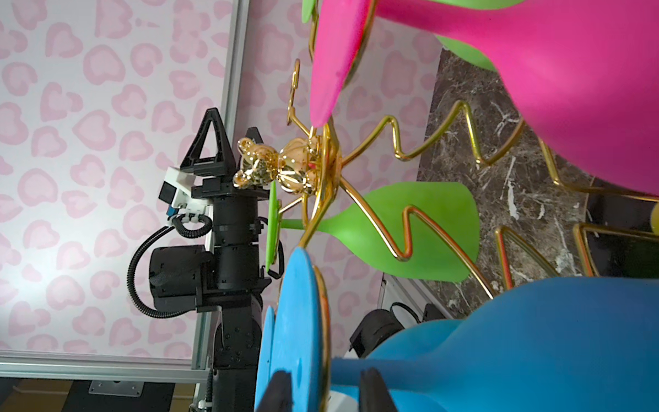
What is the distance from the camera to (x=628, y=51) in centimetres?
10.2

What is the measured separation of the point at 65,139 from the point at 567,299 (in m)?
0.824

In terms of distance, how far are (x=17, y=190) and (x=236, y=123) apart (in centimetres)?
43.1

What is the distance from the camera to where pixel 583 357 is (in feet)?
0.365

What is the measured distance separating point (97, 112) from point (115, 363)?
0.491 m

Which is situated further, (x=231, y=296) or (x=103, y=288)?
(x=103, y=288)

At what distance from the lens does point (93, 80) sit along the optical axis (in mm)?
673

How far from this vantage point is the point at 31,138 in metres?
0.679

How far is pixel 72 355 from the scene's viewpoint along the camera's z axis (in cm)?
78.6

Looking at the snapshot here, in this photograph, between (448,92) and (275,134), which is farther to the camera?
(275,134)

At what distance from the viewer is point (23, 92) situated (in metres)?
0.658

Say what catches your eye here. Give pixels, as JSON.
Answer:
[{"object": "stem", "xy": [387, 368]}]

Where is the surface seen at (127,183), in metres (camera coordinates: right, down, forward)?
(-0.403, -0.043, 0.728)

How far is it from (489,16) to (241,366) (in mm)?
425

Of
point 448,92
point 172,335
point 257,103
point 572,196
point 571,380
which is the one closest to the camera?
point 571,380

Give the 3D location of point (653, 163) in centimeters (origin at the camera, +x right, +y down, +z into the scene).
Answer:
(10.3, -1.3, 11.9)

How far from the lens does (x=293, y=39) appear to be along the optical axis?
71.5cm

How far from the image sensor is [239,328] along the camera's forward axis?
0.439m
